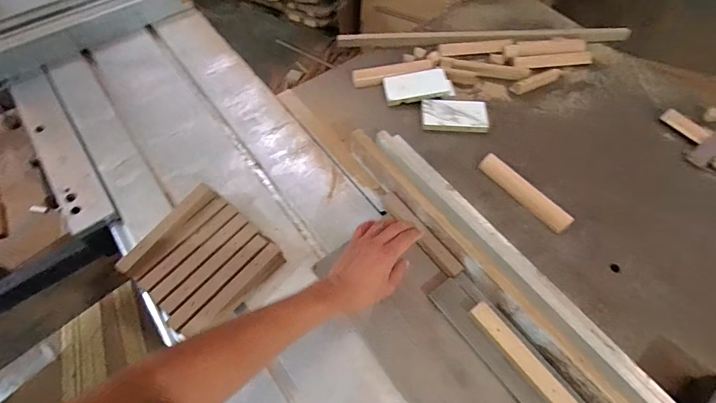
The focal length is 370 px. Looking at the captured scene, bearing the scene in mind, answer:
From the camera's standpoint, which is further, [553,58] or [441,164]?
[553,58]

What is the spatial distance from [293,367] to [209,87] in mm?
579

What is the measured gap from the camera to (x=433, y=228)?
0.583 metres

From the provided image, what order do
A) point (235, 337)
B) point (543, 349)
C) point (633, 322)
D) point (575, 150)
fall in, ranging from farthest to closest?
point (575, 150) → point (633, 322) → point (543, 349) → point (235, 337)

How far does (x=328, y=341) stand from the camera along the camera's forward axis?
0.533 metres

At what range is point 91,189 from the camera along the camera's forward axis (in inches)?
25.32

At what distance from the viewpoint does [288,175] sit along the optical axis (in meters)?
0.674

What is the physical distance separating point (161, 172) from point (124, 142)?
0.323 feet

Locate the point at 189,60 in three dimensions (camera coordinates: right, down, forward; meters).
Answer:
(-0.371, -0.311, 0.806)

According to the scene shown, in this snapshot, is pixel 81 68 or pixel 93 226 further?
pixel 81 68

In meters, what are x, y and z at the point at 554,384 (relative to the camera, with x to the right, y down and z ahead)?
(0.251, 0.235, 0.468)

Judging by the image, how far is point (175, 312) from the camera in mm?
523

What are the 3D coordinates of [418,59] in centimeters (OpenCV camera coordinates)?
(13.4, -31.5, 81.0)

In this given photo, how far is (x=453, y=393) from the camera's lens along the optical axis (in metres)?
0.494

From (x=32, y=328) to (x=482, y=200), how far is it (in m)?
1.360

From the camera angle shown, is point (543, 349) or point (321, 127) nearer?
point (543, 349)

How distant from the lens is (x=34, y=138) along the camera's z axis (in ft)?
2.289

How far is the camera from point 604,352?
1.490 ft

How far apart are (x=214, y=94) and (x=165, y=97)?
0.097 m

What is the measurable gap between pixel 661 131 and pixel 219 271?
0.881 meters

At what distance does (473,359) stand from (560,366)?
0.115 metres

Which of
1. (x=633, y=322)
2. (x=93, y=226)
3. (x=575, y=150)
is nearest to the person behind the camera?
(x=633, y=322)

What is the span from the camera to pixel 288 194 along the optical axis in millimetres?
659
